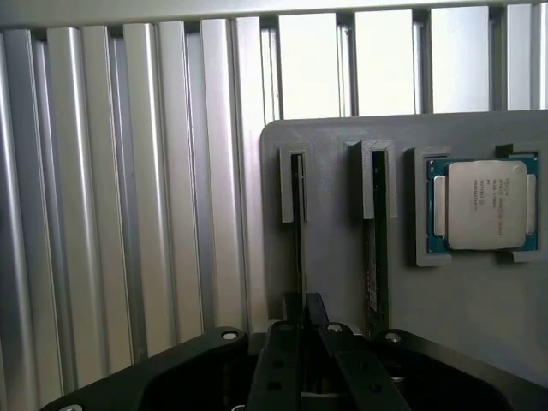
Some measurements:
[request] I want to know how far the ram at pixel x=297, y=218 is from the point at x=451, y=218.
Options: 11.5 cm | 4.5 cm | 2.8 cm | 7.2 cm
[reply] 7.2 cm
[request] I want to know how far the point at x=520, y=362 is from the processor chip at pixel x=484, y=204.
Options: 4.2 cm | 9.0 cm
[reply] 9.0 cm
[request] Checking: how far is the ram at pixel x=297, y=218 from my camera right now?
Options: 33.2 cm | 15.7 cm
[reply] 15.7 cm
